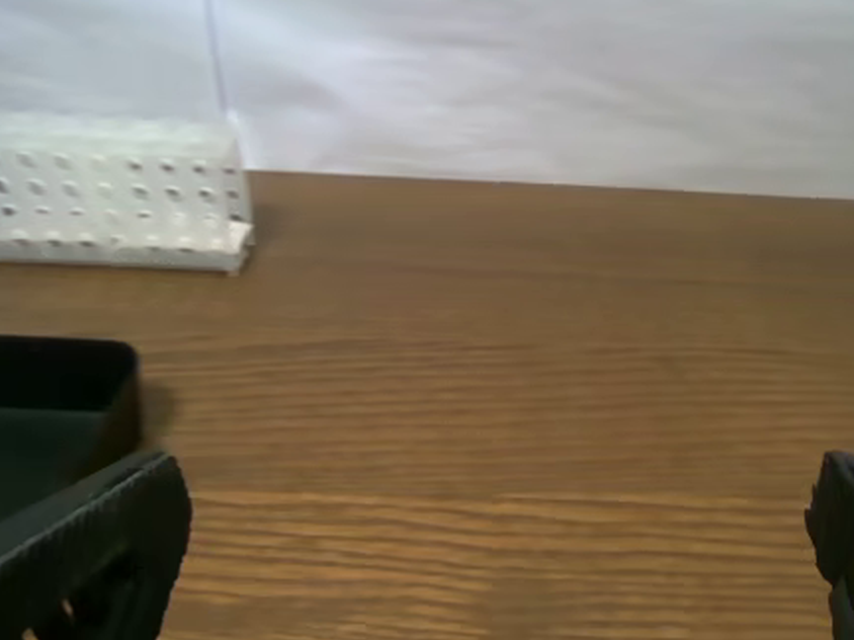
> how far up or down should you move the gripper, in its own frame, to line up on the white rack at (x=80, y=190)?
down by 6.8 cm
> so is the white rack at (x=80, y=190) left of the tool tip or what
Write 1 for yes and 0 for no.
1
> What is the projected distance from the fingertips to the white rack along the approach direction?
32.8 cm
